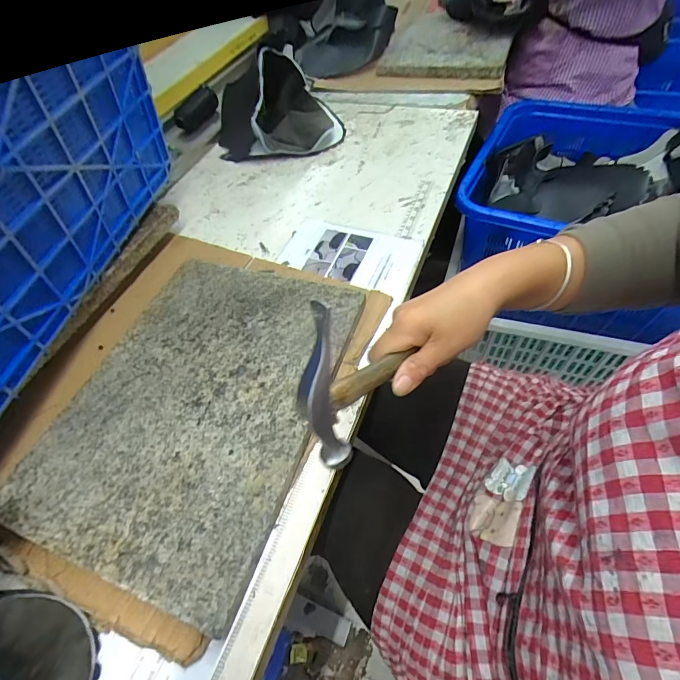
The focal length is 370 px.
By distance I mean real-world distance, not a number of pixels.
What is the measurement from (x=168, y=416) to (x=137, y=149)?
41.7 cm

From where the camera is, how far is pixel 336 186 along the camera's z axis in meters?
0.717

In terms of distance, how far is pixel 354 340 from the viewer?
1.594ft

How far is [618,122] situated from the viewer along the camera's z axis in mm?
1049

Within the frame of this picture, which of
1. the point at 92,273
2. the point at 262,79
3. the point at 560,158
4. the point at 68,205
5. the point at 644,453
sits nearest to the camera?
the point at 644,453

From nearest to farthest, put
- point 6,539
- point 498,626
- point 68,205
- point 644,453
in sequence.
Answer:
point 644,453, point 498,626, point 6,539, point 68,205

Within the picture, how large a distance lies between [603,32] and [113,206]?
128.5 cm

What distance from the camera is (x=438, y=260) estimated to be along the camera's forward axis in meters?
1.019

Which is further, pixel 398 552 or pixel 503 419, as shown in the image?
pixel 503 419

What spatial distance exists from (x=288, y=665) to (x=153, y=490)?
0.788 meters

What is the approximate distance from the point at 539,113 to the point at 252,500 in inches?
49.26

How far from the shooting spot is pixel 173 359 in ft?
1.547

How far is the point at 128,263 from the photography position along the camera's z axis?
57.5cm

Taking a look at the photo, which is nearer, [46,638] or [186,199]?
[46,638]

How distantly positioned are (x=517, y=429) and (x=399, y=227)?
13.94 inches

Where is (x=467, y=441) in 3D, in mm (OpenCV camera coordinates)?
(159, 127, 463)

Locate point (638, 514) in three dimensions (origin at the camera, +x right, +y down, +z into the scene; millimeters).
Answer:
(152, 89, 190)

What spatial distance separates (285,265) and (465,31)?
86.5 cm

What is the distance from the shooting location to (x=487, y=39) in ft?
3.137

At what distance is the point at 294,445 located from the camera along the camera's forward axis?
38.9 centimetres

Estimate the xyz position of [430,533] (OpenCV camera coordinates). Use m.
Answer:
(0.099, 0.213, 0.404)

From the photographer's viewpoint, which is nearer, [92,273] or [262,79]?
[92,273]

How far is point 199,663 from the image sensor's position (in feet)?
1.014
